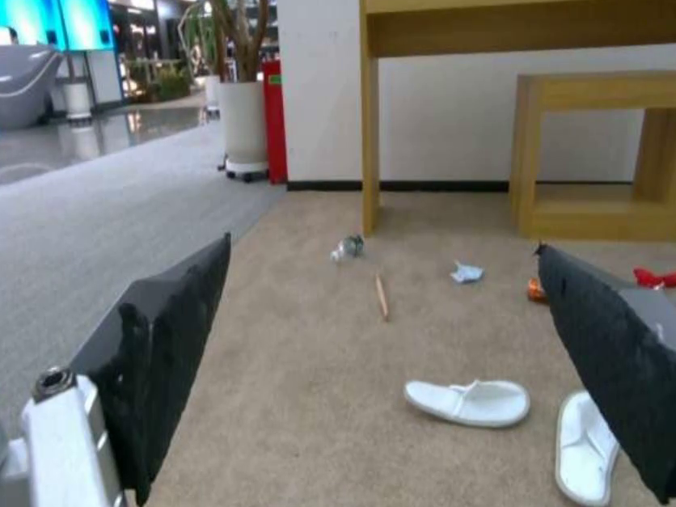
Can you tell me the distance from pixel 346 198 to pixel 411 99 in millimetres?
515

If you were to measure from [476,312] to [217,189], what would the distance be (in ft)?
5.83

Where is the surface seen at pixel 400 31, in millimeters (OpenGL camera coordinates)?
(278, 719, -1699)

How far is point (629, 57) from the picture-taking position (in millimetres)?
1777

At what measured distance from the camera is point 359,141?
2141 mm

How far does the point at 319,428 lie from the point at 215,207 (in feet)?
4.95

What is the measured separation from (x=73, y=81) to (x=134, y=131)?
2.32 metres

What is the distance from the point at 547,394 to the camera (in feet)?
2.67

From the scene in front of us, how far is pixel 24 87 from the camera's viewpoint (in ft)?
18.89

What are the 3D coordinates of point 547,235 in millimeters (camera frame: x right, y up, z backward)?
(816, 51, -1479)

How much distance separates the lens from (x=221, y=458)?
2.484 ft

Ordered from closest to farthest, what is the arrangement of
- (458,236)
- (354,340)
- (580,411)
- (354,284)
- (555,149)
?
(580,411)
(354,340)
(354,284)
(458,236)
(555,149)

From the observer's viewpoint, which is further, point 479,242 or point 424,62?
point 424,62

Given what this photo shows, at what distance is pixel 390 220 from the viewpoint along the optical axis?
176.9 centimetres

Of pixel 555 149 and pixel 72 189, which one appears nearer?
pixel 555 149

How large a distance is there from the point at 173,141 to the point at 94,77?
3.84m

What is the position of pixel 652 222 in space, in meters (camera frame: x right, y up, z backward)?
(1.167, 0.086, -1.389)

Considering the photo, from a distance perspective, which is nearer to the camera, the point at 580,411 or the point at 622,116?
the point at 580,411

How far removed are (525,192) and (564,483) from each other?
1.08m

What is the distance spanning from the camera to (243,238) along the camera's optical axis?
1.71 meters

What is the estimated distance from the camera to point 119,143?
13.602 feet

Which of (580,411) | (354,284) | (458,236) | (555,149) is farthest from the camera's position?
(555,149)

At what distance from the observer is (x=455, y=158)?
206.0 cm
